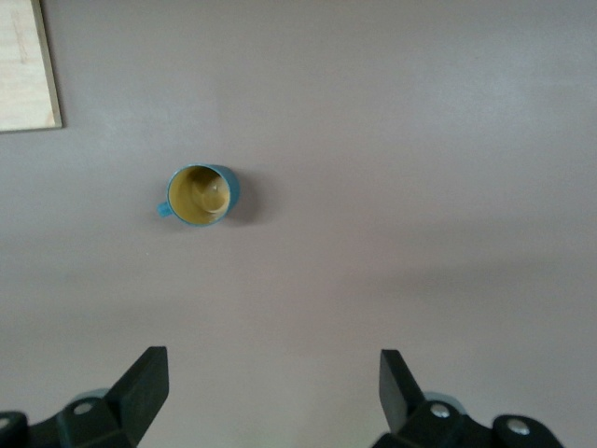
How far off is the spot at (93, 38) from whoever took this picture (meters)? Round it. I'd say 0.52 m.
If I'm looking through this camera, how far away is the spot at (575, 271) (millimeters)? Its depth is about 583 mm.
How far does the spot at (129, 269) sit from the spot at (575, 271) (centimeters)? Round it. I'd say 72 cm.
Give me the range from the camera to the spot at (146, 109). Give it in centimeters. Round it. Somewhere near 54 cm.
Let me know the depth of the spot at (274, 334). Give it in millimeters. Roughly 601 mm from the viewpoint.
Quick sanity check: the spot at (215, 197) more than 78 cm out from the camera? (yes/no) No
